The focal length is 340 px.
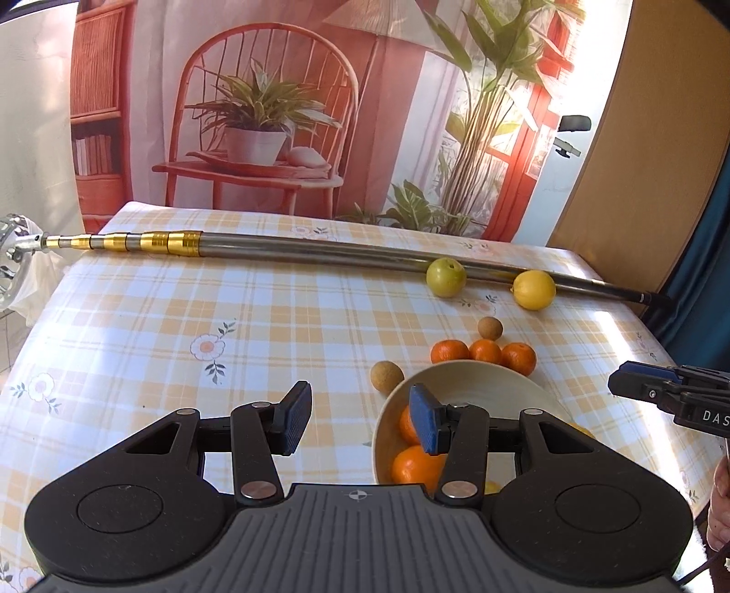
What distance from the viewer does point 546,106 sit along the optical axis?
643 millimetres

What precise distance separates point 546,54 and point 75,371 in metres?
1.015

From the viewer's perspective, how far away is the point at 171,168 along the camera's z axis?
0.679 meters

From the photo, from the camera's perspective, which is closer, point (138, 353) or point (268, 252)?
point (138, 353)

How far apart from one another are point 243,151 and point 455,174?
50.4 cm

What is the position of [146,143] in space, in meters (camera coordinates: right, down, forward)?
(-0.498, -0.389, 0.619)

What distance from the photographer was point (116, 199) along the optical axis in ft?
2.247

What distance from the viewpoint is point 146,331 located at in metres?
0.272

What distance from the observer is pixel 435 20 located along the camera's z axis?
1.686 feet

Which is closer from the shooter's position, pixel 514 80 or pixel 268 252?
pixel 268 252

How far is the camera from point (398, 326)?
351 millimetres

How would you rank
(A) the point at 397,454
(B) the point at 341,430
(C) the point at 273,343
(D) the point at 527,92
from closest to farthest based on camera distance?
(A) the point at 397,454
(B) the point at 341,430
(C) the point at 273,343
(D) the point at 527,92

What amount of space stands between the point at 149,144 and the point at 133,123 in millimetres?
72

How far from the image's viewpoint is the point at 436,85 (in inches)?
24.42

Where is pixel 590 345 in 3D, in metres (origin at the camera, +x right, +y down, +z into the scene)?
(0.324, 0.052, 0.396)

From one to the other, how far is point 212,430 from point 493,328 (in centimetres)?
32.6

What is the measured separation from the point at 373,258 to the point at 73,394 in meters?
0.352

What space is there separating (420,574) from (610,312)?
626mm

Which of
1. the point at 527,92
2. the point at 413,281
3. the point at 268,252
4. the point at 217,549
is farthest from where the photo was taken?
the point at 527,92

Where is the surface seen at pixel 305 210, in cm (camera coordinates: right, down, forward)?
(-12.8, -23.8, 80.4)

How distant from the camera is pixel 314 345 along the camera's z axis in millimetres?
308

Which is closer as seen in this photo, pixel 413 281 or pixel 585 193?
pixel 413 281

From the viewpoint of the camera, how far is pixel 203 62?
0.528 metres
